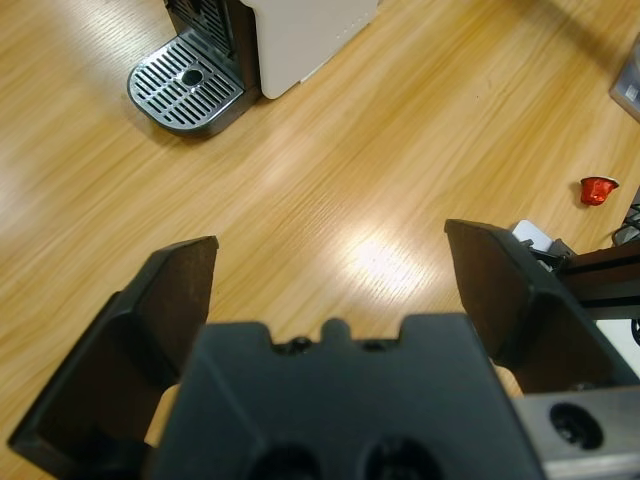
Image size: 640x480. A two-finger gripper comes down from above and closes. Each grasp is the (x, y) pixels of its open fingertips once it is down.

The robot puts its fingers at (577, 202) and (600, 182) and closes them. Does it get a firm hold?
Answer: Yes

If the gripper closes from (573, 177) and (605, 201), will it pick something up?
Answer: Yes

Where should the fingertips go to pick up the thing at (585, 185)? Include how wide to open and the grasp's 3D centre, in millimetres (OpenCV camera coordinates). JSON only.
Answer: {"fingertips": [[576, 171], [598, 214]], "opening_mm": 55, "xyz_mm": [301, -77, 338]}

